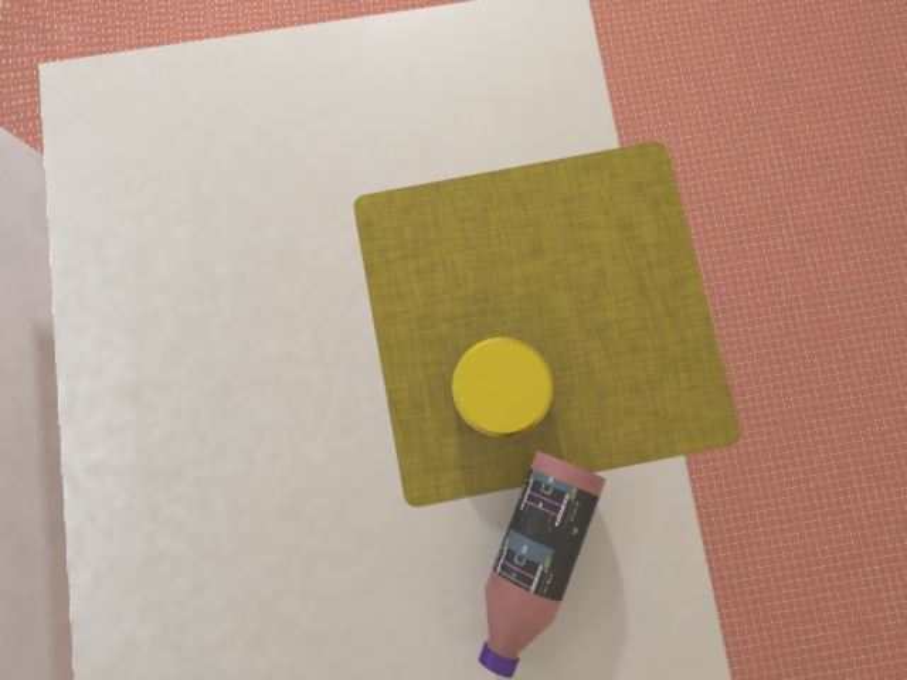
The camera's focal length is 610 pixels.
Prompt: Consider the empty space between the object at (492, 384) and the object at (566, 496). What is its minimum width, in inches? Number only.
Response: 0.7

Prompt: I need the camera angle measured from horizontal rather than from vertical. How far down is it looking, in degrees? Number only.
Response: 81

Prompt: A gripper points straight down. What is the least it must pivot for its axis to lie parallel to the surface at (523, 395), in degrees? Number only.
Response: 90

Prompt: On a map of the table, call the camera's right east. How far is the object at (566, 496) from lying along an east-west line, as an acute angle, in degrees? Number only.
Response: 68

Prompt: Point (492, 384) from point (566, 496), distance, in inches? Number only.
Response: 4.2

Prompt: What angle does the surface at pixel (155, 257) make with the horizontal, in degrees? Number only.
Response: 0

